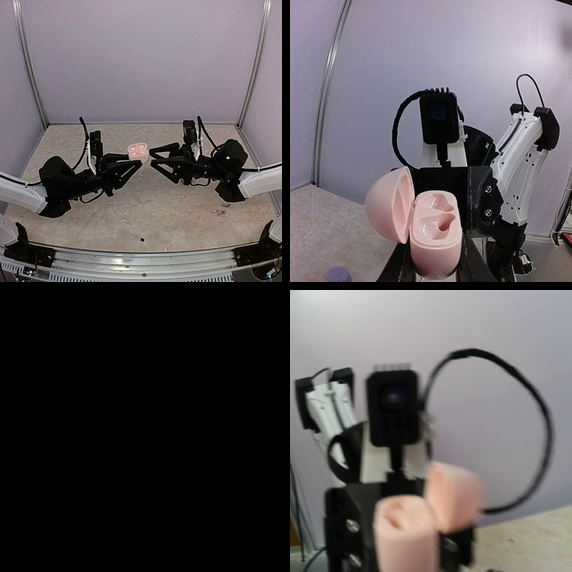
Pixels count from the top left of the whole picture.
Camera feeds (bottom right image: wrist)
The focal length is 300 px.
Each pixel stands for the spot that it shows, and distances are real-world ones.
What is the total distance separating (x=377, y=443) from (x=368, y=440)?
0.02 m

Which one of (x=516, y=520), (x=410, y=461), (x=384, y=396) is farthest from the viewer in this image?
(x=516, y=520)

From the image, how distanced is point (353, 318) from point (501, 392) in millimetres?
392

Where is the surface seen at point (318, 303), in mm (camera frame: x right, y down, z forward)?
(-268, -309, 661)

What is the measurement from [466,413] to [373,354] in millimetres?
261

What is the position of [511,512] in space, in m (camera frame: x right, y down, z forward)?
(0.209, 0.209, 0.749)

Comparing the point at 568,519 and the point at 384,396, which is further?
the point at 568,519

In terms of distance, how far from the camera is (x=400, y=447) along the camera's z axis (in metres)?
0.20

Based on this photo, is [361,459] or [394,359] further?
[394,359]

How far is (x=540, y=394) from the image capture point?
2.307ft

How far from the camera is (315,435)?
18.81 inches

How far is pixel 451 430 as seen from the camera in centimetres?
72.0

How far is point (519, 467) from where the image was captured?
737mm

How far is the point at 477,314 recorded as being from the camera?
2.190 ft

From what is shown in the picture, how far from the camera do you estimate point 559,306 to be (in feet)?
2.17

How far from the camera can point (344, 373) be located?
449 millimetres

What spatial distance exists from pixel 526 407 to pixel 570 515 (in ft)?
0.90
